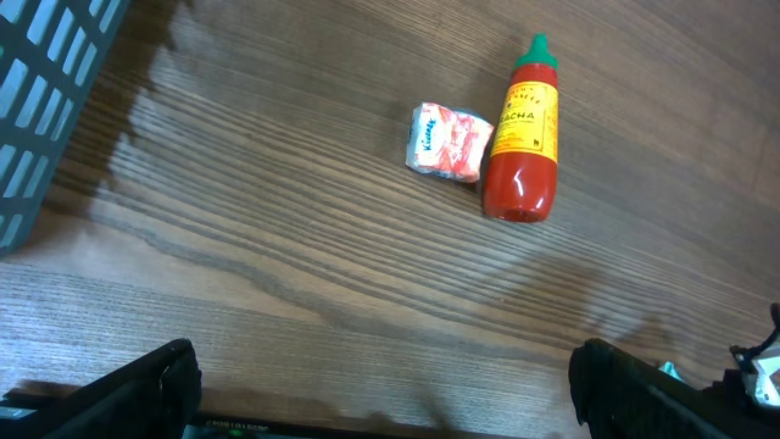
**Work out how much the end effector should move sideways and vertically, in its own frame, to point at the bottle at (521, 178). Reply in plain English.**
To center the bottle at (521, 178) on the tool axis, the gripper moves 4.4 in to the right and 1.7 in down.

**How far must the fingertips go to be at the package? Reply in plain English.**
The gap from the gripper tips to the package is around 10.5 in.

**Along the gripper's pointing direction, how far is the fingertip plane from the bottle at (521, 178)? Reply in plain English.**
The gripper's remaining advance to be level with the bottle is 9.7 in.

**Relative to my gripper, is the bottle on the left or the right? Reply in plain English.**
To center on the bottle, the arm must translate right.

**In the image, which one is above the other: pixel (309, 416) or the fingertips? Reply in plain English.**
The fingertips appear above pixel (309, 416) in the image.

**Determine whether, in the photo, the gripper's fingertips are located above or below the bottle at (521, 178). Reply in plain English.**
The gripper's fingertips appear below the bottle at (521, 178) in the photo.

